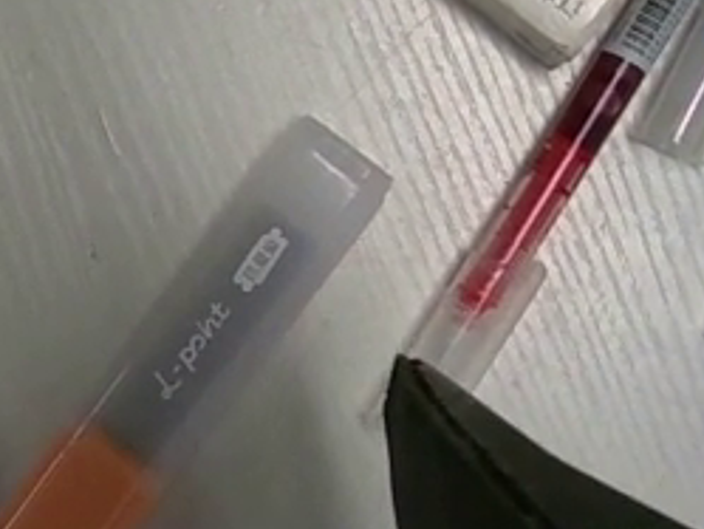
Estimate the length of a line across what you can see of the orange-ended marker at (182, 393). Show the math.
Physical size: about 2.0 cm
Edge pixels: (133, 356), (214, 417)
Apparent size = sqrt((214 - 133)^2 + (417 - 356)^2) = 101 px
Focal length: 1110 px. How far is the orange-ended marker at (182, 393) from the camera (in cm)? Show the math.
Depth = focal length * physical size / apparent size = 1110 * 2.0 / 101 = 22.0 cm
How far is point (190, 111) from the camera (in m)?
0.221
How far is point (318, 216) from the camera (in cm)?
20.7
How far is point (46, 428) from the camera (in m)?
0.228
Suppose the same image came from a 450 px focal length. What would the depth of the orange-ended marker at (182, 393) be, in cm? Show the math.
Depth = focal length * physical size / apparent size = 450 * 2.0 / 101 = 8.9 cm
